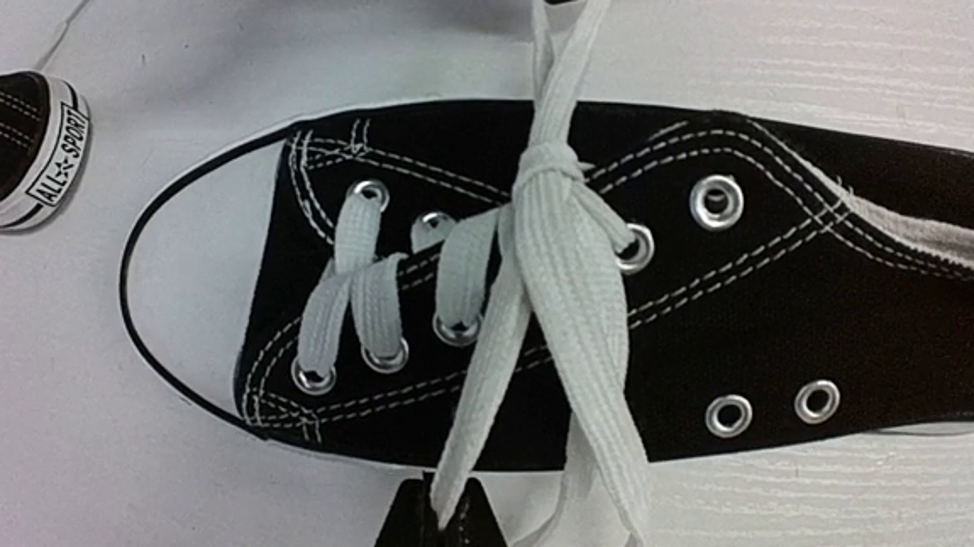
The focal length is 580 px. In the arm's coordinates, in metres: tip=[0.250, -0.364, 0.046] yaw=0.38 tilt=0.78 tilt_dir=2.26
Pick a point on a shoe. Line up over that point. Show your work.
Shoe: at (4, 139)
Spot straight below the gripper: (500, 458)
Gap right in the picture ≈ -0.165 m
Gap up in the picture ≈ 0.091 m
Picture right, in the arm's axes = (cos(yaw), sin(yaw)) = (cos(0.38), sin(0.38)) = (0.929, 0.371)
Picture up, in the arm's axes = (-sin(yaw), cos(yaw)) = (-0.371, 0.929)
Move = gap right × picture right + gap up × picture up = -0.165 × (0.929, 0.371) + 0.091 × (-0.371, 0.929) = (-0.187, 0.023) m
Goal = tip + move = (0.250, -0.364) + (-0.187, 0.023) = (0.063, -0.341) m
Length of the move = √((-0.187)² + 0.023²) = 0.188 m
Lined up before moving (within 0.02 m)? 0.188 ≥ 0.02, so no
